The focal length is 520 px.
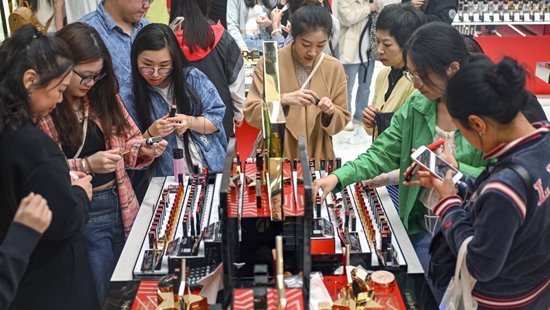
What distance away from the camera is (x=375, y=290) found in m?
1.76

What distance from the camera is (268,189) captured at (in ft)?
5.78

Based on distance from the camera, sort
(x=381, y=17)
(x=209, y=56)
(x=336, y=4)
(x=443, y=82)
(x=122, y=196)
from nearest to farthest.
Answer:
1. (x=443, y=82)
2. (x=122, y=196)
3. (x=381, y=17)
4. (x=209, y=56)
5. (x=336, y=4)

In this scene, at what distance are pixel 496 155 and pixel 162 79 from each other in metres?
1.75

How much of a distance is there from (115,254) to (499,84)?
73.0 inches

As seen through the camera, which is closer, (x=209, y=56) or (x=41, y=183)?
(x=41, y=183)

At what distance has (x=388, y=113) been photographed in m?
2.63

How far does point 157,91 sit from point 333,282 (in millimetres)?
1494

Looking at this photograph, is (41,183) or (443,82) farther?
(443,82)

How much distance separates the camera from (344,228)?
200cm

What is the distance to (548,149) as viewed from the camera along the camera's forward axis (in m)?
1.49

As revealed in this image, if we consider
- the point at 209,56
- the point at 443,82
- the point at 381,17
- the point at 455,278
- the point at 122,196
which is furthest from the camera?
the point at 209,56

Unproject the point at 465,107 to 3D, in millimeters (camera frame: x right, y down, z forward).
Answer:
(545, -136, 1490)

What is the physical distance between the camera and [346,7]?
5.73 m

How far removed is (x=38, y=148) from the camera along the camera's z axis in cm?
166

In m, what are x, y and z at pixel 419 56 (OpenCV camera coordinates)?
(0.56, -0.38, 2.01)

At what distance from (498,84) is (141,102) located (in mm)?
1831

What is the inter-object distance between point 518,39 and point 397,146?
557 cm

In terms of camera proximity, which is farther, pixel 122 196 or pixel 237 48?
pixel 237 48

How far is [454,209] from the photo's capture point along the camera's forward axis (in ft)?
5.22

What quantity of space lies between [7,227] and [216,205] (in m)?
0.81

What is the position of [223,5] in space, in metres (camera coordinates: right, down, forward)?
(-0.50, -1.47, 5.14)

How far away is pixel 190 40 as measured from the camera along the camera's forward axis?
3.28 metres
